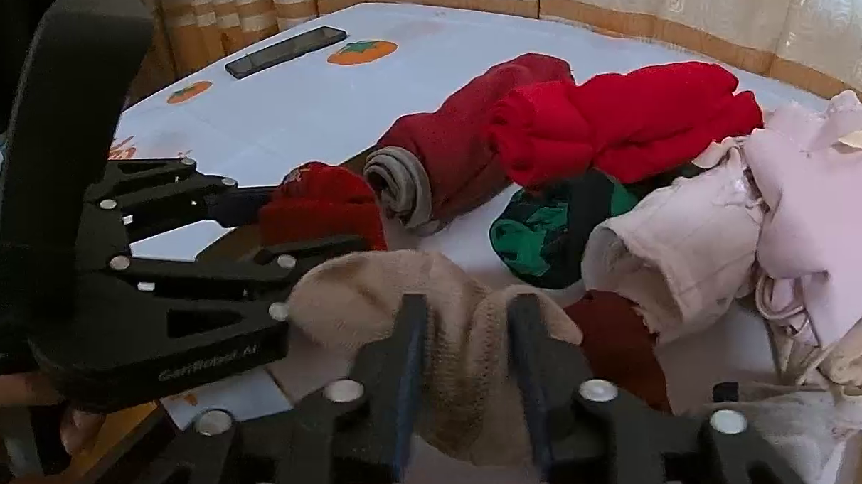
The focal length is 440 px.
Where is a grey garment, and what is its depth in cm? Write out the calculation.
Position in the image: (395, 171)
Endpoints: (380, 148), (431, 233)
Apparent size = √((431 − 380)² + (233 − 148)²) = 99 px
Actual size ≈ 5.2 cm
Distance = focal length × actual size / apparent size = 440 × 5.2 / 99 = 23.1 cm
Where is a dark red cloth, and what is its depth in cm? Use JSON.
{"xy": [639, 124], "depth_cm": 19.2}
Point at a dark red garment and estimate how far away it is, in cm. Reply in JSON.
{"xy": [446, 139], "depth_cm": 22.6}
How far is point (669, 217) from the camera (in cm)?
16.4
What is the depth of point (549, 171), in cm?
18.4
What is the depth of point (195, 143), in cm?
33.4
